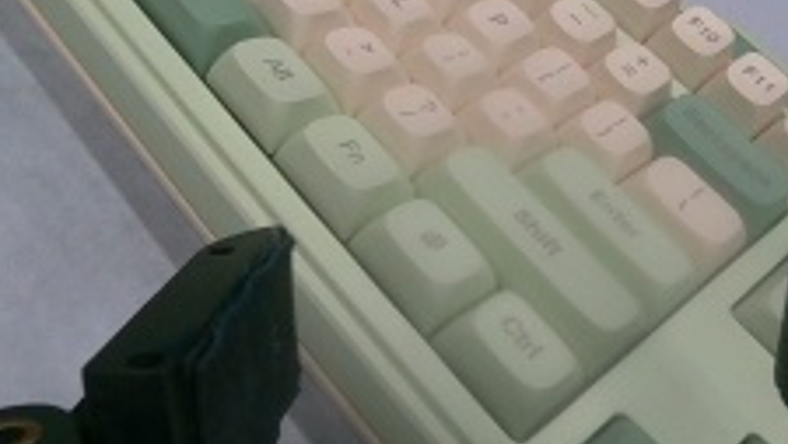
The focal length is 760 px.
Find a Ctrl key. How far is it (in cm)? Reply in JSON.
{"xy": [502, 351], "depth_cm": 12.7}
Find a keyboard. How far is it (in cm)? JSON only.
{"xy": [401, 71], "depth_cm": 16.0}
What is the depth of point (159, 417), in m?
0.066
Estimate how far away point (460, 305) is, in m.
0.133
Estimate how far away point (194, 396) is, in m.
0.069
